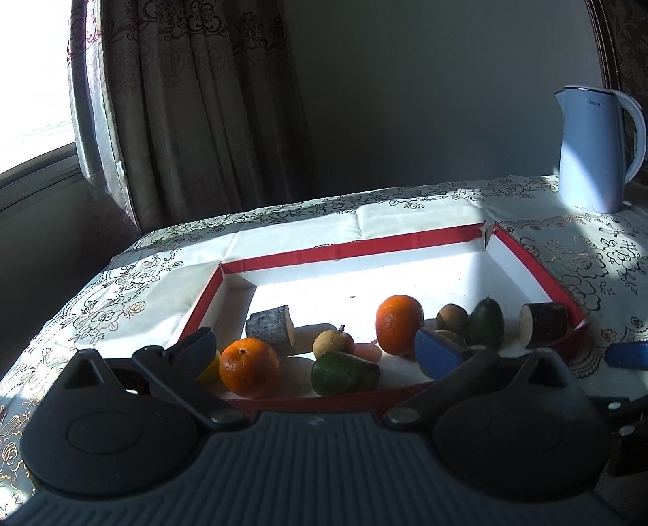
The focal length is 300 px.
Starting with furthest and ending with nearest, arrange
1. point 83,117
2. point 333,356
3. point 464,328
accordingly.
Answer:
point 83,117
point 464,328
point 333,356

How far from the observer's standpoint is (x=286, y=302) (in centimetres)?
30.0

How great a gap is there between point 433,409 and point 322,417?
1.06 inches

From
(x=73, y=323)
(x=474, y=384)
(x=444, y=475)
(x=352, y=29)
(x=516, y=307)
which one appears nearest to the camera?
(x=444, y=475)

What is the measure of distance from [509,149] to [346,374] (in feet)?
4.220

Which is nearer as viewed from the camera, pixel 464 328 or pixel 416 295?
pixel 464 328

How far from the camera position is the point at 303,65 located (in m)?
1.117

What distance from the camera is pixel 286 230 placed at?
1.568 ft

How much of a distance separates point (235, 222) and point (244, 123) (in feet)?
1.670

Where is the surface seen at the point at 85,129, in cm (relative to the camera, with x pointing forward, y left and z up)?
(55.6, 59.5, 32.8)

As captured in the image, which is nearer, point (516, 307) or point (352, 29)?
point (516, 307)

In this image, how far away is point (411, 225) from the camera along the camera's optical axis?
42.4 cm

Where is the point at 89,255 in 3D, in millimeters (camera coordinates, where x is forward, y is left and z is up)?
(662, 624, 3)

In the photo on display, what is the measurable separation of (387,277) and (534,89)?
1265 millimetres

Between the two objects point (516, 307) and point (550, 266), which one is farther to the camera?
point (550, 266)

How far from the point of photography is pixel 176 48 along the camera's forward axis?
0.640 metres

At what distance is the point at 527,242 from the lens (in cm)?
32.3

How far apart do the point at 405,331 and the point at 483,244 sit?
191 mm

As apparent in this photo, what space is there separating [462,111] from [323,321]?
1.165 metres

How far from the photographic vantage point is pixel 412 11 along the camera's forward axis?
89.8 centimetres

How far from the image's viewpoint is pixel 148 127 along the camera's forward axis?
626mm

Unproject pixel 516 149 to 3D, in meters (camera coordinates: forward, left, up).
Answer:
(1.019, -0.850, 0.457)

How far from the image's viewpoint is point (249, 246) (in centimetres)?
44.8
